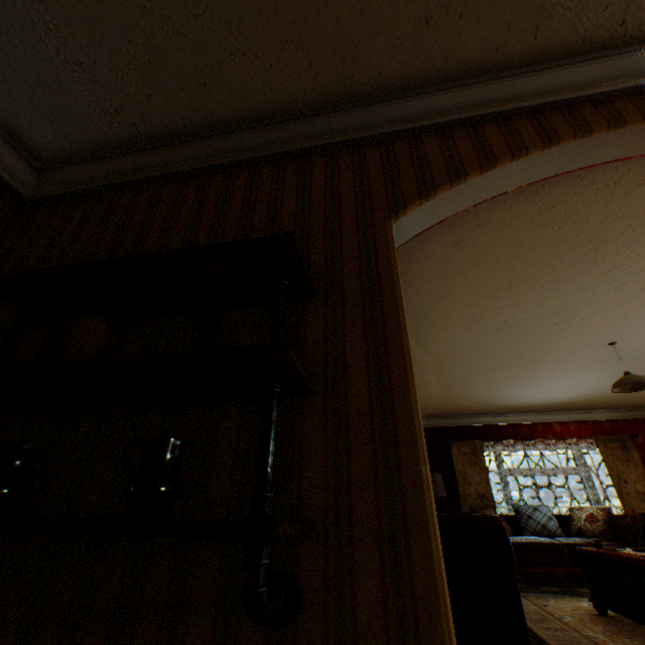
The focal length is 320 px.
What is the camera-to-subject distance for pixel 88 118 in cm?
203

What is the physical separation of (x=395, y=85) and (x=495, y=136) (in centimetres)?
64

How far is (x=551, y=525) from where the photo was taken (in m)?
6.12

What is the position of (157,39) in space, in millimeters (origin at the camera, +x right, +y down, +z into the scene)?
(-865, -1484, 1693)

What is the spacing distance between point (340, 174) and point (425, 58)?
76cm

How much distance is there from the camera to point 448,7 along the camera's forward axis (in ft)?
5.19

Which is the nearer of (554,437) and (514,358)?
(514,358)

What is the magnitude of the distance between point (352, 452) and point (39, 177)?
287 cm

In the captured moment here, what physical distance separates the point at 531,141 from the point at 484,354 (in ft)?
12.8

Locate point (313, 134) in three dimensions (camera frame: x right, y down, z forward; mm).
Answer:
(-53, -1161, 1991)

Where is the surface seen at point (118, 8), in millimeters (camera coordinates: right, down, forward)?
(-1005, -1547, 1589)

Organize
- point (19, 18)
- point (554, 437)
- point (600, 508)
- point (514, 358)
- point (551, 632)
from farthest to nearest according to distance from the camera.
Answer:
point (554, 437), point (600, 508), point (514, 358), point (551, 632), point (19, 18)

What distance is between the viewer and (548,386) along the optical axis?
6254mm

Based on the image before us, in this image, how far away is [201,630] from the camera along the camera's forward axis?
91 cm

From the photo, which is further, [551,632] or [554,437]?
[554,437]

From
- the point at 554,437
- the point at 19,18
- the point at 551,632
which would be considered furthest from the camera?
the point at 554,437

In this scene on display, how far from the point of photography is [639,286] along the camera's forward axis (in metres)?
3.52

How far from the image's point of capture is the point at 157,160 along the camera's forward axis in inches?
85.4

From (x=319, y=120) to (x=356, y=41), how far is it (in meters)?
0.42

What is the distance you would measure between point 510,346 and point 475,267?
2.15 metres

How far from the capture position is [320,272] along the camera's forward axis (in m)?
1.49

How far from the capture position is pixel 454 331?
4.37 meters

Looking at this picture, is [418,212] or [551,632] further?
[551,632]
